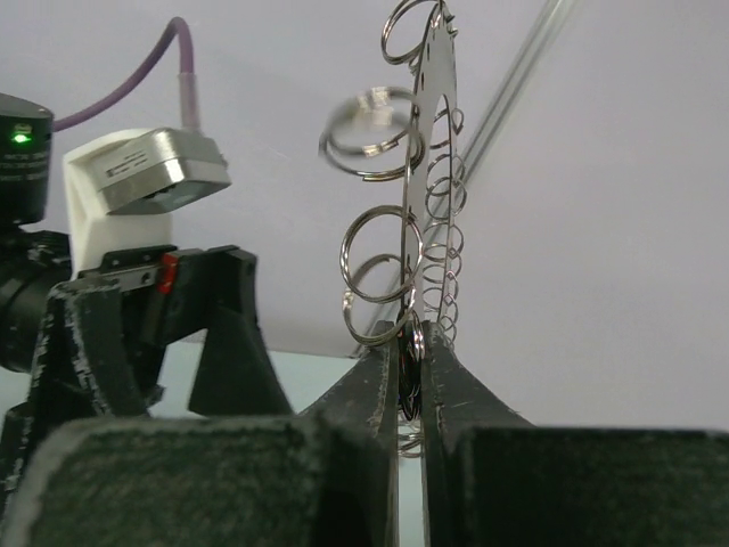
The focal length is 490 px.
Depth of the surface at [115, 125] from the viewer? 67.7cm.
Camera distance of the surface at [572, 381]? 64.6cm.
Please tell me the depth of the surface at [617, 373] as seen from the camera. 59.5cm.
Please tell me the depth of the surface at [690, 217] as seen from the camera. 54.6cm.
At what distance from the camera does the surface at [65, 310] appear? 17.7cm.
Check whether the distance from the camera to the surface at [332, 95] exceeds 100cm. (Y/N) N.
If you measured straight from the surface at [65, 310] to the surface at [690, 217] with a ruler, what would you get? 62.0cm.
